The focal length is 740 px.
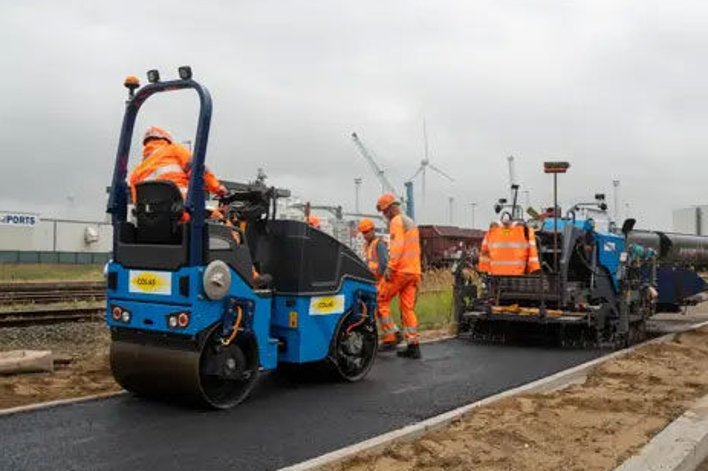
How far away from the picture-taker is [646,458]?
4158 millimetres

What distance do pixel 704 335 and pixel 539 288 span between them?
2.95 m

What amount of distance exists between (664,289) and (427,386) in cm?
661

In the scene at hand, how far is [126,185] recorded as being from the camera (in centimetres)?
592

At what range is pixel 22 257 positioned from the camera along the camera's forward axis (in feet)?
137

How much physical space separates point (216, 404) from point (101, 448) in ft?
3.73

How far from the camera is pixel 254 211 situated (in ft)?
20.1

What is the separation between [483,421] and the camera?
5.24 meters

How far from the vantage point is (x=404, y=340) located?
30.0 ft

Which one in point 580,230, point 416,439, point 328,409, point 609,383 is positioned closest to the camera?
point 416,439

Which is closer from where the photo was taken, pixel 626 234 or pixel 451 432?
pixel 451 432

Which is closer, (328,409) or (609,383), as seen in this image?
(328,409)

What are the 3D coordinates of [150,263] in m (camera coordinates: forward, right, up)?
(5.35, -1.47, -0.20)

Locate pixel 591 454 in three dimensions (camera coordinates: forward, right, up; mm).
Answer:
(4420, 1423, -1317)

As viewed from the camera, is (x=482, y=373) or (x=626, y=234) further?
(x=626, y=234)

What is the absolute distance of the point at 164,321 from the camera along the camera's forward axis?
524cm

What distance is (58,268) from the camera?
129 ft

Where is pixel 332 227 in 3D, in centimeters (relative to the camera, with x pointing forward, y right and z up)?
(865, -25, 10)

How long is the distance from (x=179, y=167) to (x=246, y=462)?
2.27 m

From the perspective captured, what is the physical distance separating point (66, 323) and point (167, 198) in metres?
7.98

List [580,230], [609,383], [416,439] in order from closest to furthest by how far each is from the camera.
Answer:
[416,439] < [609,383] < [580,230]

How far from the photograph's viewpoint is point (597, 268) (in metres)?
10.1

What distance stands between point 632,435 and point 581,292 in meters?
5.33
